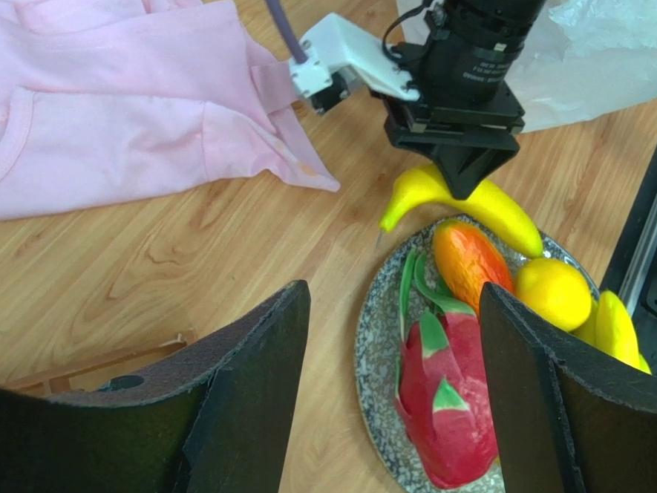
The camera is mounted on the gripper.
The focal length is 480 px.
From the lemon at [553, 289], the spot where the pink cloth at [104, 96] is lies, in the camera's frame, 36 centimetres left, 15 centimetres up and 4 centimetres back.
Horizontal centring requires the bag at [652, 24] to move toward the left.
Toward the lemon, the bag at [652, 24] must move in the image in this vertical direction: down.
